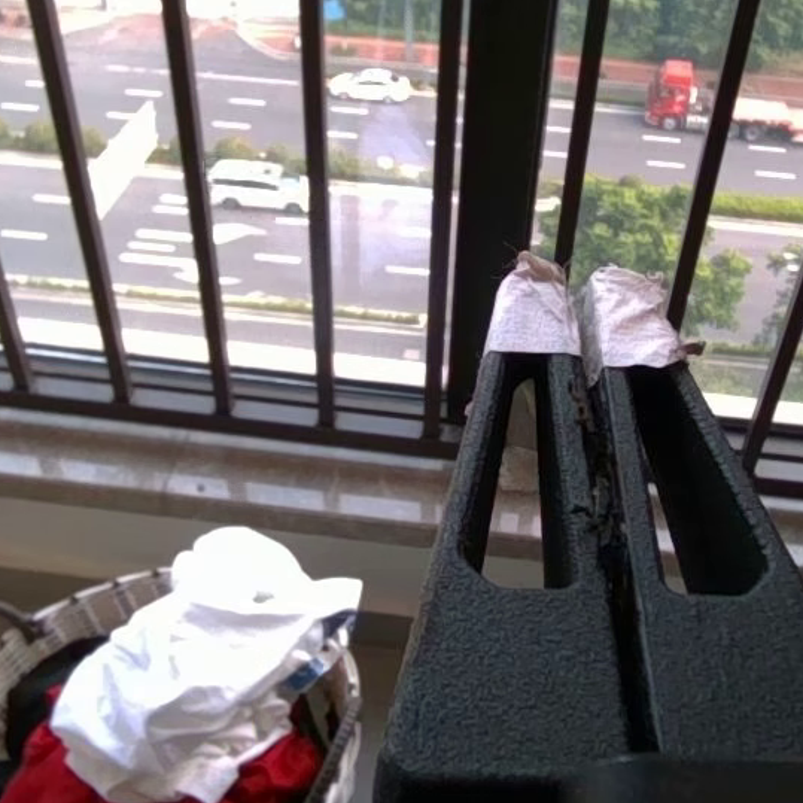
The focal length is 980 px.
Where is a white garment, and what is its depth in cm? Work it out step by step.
Position in the image: (182, 690)
Endpoints: (141, 607), (282, 736)
Apparent size = sqrt((282 - 141)^2 + (736 - 607)^2) = 191 px
Real size: about 16.6 cm
Depth = focal length * real size / apparent size = 980 * 16.6 / 191 = 85.2 cm
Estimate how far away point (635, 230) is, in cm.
100.2
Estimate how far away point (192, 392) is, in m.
1.23
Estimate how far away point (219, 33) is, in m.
0.92
